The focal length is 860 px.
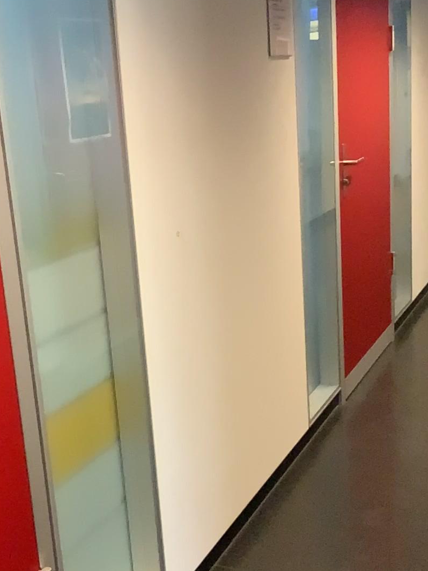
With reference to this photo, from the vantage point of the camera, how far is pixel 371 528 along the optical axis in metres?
2.78

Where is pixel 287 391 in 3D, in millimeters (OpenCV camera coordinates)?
(268, 389, 3156)

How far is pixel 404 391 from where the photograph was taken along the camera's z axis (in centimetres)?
396

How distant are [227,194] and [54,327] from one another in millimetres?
845

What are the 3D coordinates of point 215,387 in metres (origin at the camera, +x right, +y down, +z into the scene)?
(0.00, 0.31, 2.56)

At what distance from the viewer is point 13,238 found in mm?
1620

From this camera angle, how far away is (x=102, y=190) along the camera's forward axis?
6.79 feet

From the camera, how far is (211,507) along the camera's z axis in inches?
102

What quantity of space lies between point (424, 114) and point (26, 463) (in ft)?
13.2

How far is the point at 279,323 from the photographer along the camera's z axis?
3057mm

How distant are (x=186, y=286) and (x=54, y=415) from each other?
592 millimetres

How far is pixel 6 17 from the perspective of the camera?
5.82ft

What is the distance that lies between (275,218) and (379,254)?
62.3 inches

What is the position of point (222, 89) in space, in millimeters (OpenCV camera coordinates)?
(26, -573, 2530)

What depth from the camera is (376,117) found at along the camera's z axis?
405 cm

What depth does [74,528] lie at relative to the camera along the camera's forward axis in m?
2.08
